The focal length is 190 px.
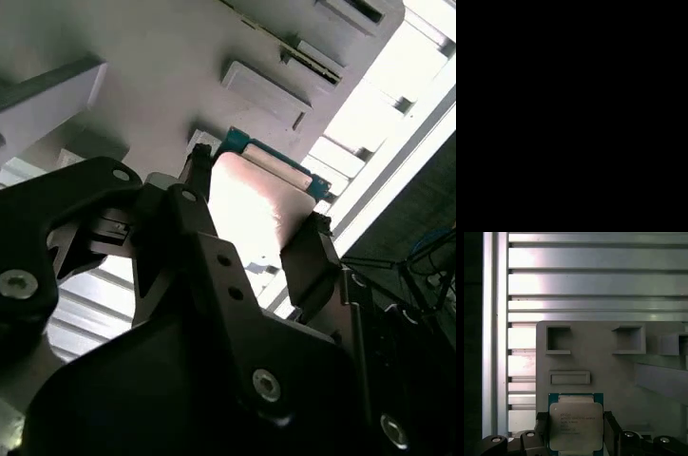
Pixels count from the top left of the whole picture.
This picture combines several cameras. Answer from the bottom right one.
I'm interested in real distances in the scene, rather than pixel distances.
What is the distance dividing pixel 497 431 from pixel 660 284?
326mm

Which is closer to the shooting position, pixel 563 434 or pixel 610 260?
pixel 563 434

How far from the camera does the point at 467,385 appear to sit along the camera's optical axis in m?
1.054

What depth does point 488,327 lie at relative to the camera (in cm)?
26.8

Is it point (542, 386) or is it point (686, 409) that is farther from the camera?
point (686, 409)

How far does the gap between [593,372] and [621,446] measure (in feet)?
0.567

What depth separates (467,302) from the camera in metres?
1.070

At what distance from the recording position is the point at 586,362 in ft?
0.897

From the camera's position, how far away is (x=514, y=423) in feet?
0.881

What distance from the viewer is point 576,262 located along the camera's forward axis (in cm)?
28.3

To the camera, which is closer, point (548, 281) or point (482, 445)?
point (482, 445)

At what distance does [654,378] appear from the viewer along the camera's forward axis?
224 millimetres

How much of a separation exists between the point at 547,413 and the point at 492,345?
16.3 cm

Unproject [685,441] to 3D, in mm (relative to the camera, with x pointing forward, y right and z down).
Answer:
(283, 160, 142)

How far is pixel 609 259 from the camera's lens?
0.287 metres

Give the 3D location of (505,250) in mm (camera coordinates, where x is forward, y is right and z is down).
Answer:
(274, -105, -138)

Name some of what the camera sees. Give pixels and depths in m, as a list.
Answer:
- cpu (576, 425): 0.150 m
- grey plastic fixture (603, 367): 0.275 m

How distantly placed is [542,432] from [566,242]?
0.266 m
